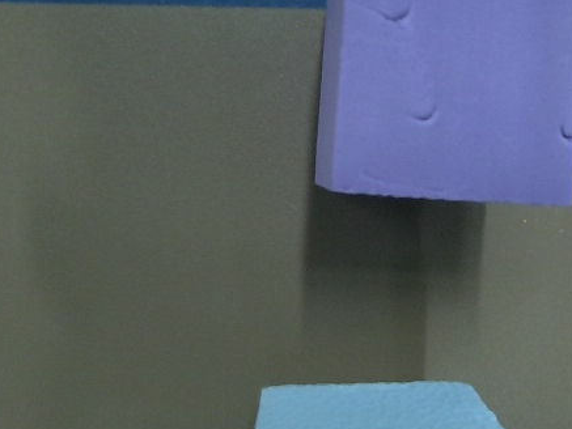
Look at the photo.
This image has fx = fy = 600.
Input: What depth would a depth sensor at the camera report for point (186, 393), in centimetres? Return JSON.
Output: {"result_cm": 19.4}
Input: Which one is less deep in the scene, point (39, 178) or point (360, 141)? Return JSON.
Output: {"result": "point (360, 141)"}
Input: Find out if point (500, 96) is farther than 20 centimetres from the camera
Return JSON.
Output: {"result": false}
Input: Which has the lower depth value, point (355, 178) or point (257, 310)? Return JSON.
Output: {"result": "point (355, 178)"}
